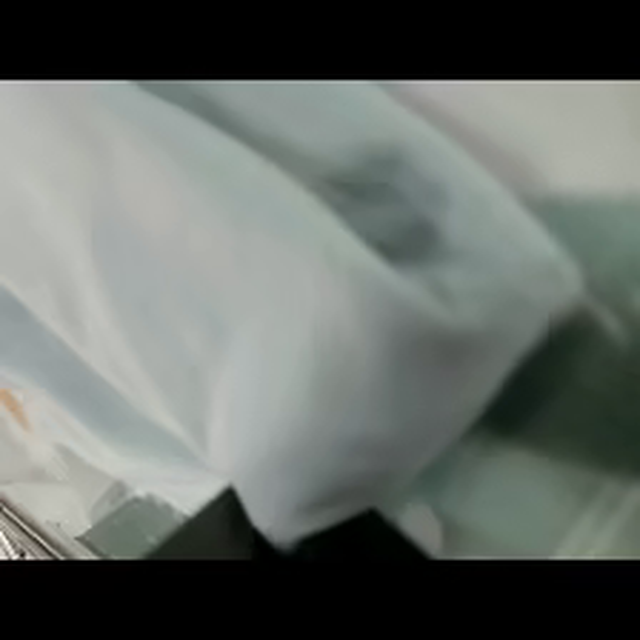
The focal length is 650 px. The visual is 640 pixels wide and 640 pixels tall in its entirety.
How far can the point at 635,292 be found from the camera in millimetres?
110

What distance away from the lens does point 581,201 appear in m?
0.109

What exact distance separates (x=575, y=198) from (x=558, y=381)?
3.8 centimetres

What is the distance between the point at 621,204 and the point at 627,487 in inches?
2.33

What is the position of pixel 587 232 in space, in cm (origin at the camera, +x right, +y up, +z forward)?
(5.2, 2.1, 11.0)

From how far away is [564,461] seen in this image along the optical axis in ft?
0.458

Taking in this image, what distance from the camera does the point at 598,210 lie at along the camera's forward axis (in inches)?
4.21

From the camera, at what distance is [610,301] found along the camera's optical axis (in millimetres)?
114

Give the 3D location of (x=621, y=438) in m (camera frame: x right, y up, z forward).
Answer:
(0.066, -0.016, 0.126)

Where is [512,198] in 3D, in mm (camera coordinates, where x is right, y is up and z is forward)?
(42, 28, 118)

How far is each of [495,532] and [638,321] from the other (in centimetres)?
7.7

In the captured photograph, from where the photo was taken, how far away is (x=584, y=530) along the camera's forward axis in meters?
0.146

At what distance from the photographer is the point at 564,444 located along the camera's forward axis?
0.137 metres

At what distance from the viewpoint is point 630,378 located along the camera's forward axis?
4.66 inches

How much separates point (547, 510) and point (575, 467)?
18 mm

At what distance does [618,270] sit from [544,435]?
0.044 m

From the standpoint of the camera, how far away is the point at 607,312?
0.379ft
